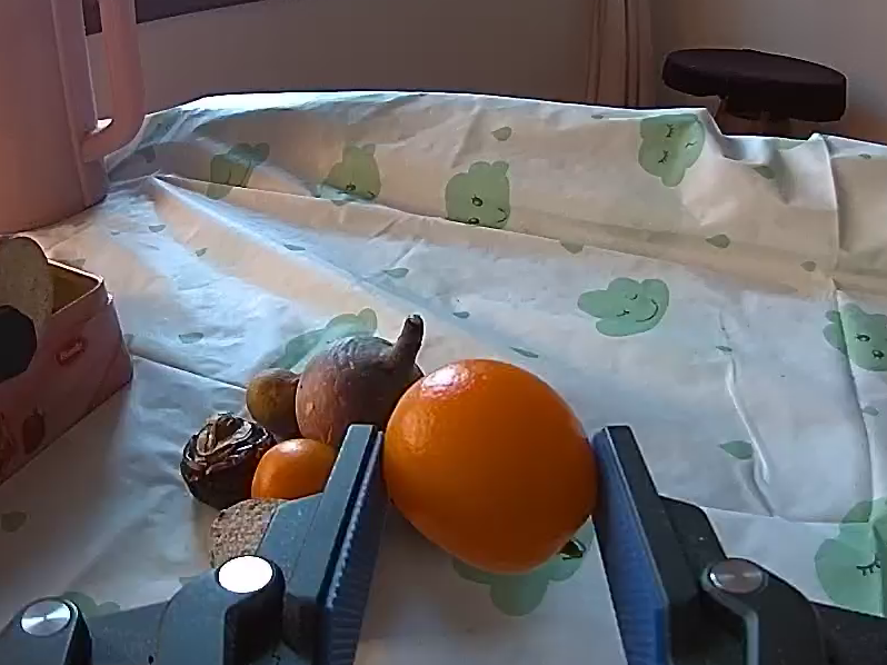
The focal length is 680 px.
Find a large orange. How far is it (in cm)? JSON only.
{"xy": [490, 464], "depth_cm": 10.1}
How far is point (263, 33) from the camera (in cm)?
135.9
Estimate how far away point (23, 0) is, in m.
0.39
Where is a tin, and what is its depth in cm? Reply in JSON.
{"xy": [32, 425], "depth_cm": 22.7}
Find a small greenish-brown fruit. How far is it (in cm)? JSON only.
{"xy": [273, 399], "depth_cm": 24.1}
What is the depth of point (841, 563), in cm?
17.9
